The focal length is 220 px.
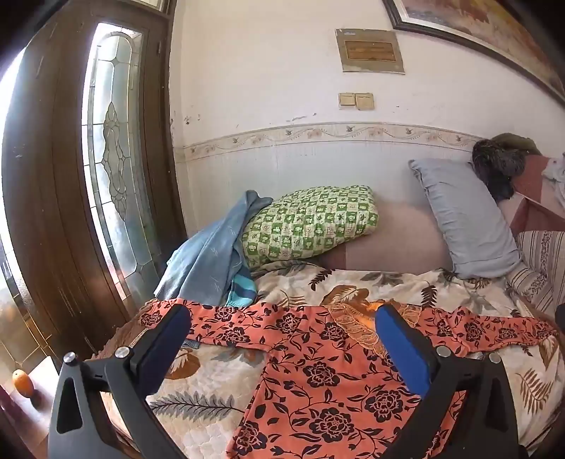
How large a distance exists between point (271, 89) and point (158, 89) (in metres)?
0.704

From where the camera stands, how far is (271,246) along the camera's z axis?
0.774 m

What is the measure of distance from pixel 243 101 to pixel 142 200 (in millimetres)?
787

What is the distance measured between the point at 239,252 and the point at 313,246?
0.850 feet

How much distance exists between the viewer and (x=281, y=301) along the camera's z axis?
654mm

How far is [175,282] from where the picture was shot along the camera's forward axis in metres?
0.704

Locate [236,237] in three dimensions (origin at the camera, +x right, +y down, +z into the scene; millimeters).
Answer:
(-164, -18, 767)

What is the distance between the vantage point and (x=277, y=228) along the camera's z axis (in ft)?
2.611

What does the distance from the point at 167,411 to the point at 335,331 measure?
0.431 meters

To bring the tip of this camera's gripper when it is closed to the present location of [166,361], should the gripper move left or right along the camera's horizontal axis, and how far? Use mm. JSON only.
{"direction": "left", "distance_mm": 50}

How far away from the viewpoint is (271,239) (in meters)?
0.780

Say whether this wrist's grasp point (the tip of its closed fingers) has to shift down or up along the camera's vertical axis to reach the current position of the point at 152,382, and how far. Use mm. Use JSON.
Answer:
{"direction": "down", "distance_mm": 20}

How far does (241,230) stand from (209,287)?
0.241m

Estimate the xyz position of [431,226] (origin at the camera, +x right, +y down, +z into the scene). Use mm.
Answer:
(589, -63, 705)

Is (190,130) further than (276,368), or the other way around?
(190,130)

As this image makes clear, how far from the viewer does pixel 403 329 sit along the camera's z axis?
0.082m

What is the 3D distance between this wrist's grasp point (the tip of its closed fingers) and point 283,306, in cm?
52.1

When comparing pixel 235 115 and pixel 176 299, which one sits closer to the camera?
pixel 176 299

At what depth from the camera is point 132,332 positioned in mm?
509

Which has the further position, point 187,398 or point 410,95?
point 410,95

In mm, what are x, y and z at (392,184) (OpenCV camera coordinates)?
(547, -283, 940)

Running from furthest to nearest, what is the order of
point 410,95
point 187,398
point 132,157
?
point 132,157, point 410,95, point 187,398

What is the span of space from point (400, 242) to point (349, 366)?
0.531m

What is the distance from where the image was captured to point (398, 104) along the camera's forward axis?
0.787 m

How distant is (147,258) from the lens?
1017 mm

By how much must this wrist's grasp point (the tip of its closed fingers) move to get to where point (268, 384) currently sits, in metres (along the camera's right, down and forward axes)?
(-0.026, 0.244, 0.228)

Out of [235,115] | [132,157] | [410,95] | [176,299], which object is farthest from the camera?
[235,115]
